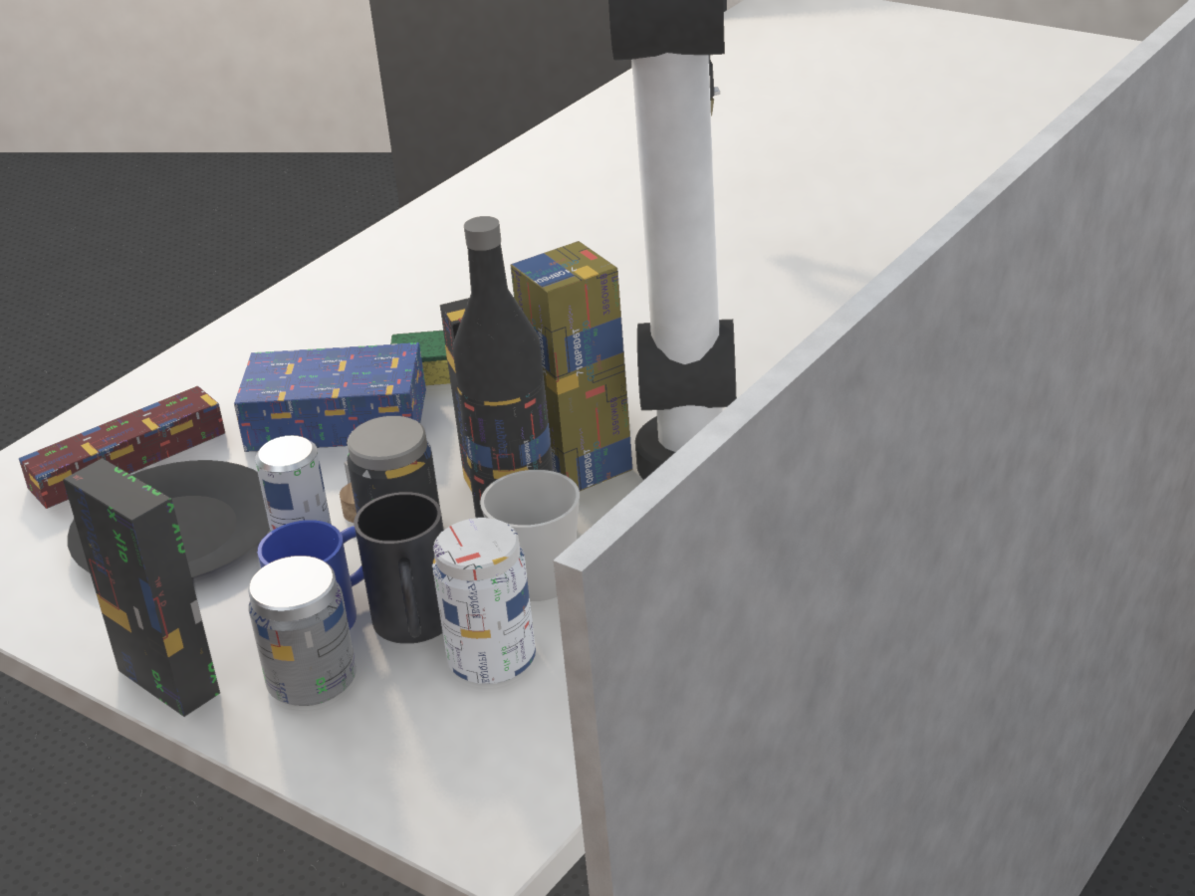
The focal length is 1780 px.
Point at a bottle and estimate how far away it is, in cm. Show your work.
Location: (498, 370)
Opposite edges: (478, 216), (512, 472)
Span in pixels = √((512 - 478)² + (472 - 216)²) = 258 px
True span ≈ 23.2 cm
Distance from the camera = focal length · true span / span in pixels = 1780 · 23.2 / 258 = 160.1 cm
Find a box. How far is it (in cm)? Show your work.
Location: (580, 358)
Opposite edges: (558, 248), (610, 478)
Span in pixels = √((610 - 558)² + (478 - 248)²) = 236 px
True span ≈ 22.8 cm
Distance from the camera = focal length · true span / span in pixels = 1780 · 22.8 / 236 = 172.0 cm
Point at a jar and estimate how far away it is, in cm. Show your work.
Location: (484, 600)
Opposite edges: (473, 519), (493, 683)
Span in pixels = √((493 - 473)² + (683 - 519)²) = 165 px
True span ≈ 13.5 cm
Distance from the camera = focal length · true span / span in pixels = 1780 · 13.5 / 165 = 145.6 cm
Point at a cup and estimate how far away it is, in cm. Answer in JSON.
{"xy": [535, 507], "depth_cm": 156.0}
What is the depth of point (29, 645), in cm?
153.7
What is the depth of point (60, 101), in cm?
427.9
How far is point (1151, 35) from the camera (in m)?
1.58
